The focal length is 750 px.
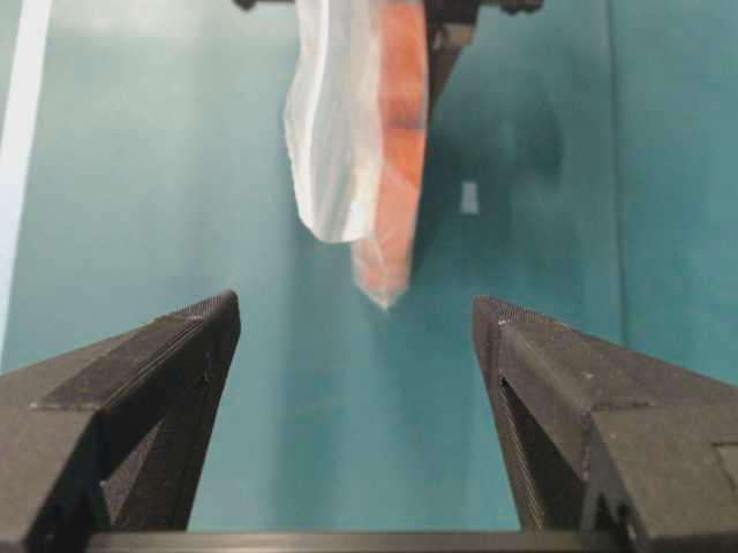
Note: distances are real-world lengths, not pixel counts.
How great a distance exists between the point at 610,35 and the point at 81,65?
31.5 cm

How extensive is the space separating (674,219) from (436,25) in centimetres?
18.5

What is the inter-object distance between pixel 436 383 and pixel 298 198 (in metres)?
0.195

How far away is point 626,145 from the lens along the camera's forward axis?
444 mm

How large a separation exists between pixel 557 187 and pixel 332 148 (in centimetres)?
22.3

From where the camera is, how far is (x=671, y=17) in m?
0.465

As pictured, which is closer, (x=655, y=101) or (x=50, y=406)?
(x=50, y=406)

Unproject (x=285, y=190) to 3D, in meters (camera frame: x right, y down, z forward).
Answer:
(-0.044, -0.054, 0.421)

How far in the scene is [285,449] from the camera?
0.391 metres

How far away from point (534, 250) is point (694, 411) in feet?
1.130

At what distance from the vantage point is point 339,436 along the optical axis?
39.4 centimetres

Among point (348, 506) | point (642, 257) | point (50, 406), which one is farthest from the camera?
point (642, 257)

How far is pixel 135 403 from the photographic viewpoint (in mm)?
106

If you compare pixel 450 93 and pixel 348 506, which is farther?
pixel 450 93

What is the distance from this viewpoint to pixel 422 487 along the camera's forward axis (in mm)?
392

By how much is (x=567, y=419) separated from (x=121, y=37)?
40.6 centimetres

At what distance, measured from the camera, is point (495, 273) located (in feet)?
1.381

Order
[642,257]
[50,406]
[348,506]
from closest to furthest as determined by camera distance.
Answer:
1. [50,406]
2. [348,506]
3. [642,257]

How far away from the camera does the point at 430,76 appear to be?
0.365 metres

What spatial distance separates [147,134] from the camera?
16.61 inches

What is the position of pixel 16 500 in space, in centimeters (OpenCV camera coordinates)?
(-3.6, 2.2, 7.8)

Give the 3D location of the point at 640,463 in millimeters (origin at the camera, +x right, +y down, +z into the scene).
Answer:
(30, 19, 80)
